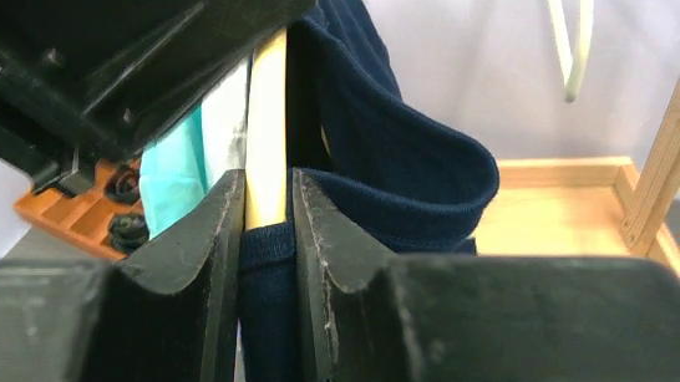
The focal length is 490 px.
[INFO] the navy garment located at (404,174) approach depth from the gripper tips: 24 millimetres
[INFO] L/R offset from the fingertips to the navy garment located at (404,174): right 52 millimetres
